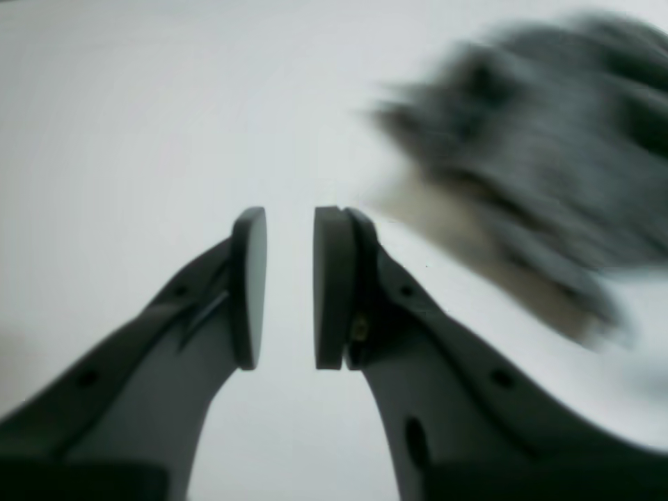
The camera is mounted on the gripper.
Depth estimate for the point at 156,313, please. [mm]
Answer: 73 mm.
What's the depth to the point at 305,239 in mm?
Answer: 274 mm.
the depth at the point at 260,24 in mm?
Answer: 367 mm.
